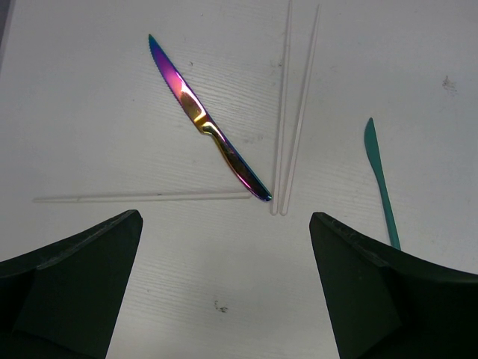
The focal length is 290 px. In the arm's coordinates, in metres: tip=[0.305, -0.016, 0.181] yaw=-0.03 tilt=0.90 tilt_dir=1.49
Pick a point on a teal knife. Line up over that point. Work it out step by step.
Teal knife: at (381, 179)
Where the gripper would land: (219, 203)
Error right in the image ≈ 0.178 m
Error up in the image ≈ 0.026 m
Image right, in the arm's axes = (cos(yaw), sin(yaw)) = (cos(-0.03), sin(-0.03)) = (1.000, -0.030)
Image up, in the arm's axes = (-sin(yaw), cos(yaw)) = (0.030, 1.000)
Move = error right × image right + error up × image up = 0.178 × (1.000, -0.030) + 0.026 × (0.030, 1.000) = (0.179, 0.021) m
New position = tip + move = (0.305, -0.016) + (0.179, 0.021) = (0.484, 0.005) m
Distance to move = √(0.179² + 0.021²) = 0.180 m
Lined up to begin with (within 0.02 m)? 0.180 ≥ 0.02, so no
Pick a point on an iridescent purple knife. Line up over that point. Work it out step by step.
Iridescent purple knife: at (205, 126)
Where the gripper would land: (219, 203)
Error right in the image ≈ -0.015 m
Error up in the image ≈ 0.081 m
Image right, in the arm's axes = (cos(yaw), sin(yaw)) = (cos(-0.03), sin(-0.03)) = (1.000, -0.030)
Image up, in the arm's axes = (-sin(yaw), cos(yaw)) = (0.030, 1.000)
Move = error right × image right + error up × image up = -0.015 × (1.000, -0.030) + 0.081 × (0.030, 1.000) = (-0.013, 0.081) m
New position = tip + move = (0.305, -0.016) + (-0.013, 0.081) = (0.292, 0.065) m
Distance to move = √((-0.013)² + 0.081²) = 0.082 m
Lined up to begin with (within 0.02 m)? 0.082 ≥ 0.02, so no
